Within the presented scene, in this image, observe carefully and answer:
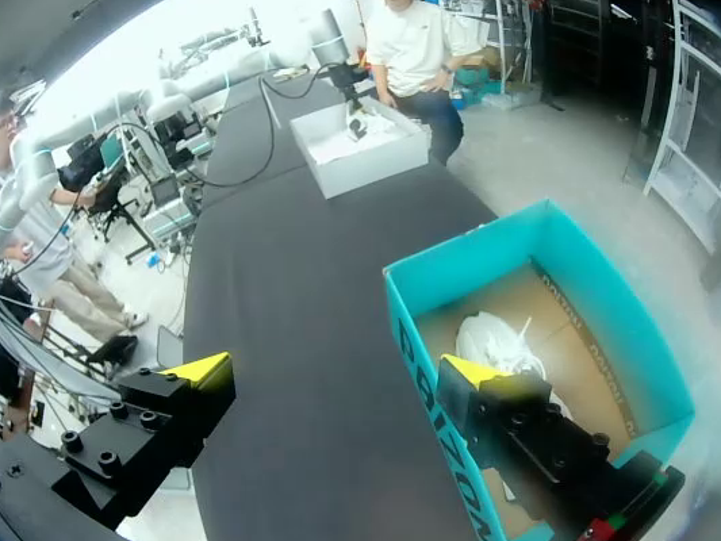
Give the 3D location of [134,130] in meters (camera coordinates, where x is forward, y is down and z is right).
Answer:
(1.511, -1.085, -1.756)

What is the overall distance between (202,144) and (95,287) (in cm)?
217.4

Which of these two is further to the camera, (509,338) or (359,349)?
(359,349)

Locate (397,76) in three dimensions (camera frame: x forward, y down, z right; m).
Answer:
(1.288, -1.048, 0.218)

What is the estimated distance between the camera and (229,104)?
166.9 centimetres

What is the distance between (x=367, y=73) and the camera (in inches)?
28.70

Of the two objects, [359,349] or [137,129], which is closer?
[359,349]

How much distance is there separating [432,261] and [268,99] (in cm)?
163.1

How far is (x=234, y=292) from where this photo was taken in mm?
556

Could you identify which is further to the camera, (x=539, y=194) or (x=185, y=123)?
(x=185, y=123)

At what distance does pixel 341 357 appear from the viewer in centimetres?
43.4

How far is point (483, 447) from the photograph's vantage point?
0.073m

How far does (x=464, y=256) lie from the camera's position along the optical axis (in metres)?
0.371

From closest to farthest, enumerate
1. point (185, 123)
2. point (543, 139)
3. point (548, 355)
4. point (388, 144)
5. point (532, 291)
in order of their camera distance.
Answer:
point (548, 355)
point (532, 291)
point (388, 144)
point (543, 139)
point (185, 123)

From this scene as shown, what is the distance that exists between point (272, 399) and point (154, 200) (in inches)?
85.40

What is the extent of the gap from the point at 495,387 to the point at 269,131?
4.079 feet

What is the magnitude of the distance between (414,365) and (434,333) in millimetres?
104

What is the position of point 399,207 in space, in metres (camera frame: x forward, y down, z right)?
(0.618, -0.138, 0.087)

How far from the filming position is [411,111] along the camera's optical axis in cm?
137.8

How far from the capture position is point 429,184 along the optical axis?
653 millimetres

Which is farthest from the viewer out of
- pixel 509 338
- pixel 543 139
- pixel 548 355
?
pixel 543 139

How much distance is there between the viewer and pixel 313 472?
327 mm

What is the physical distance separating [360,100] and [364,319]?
0.739 m
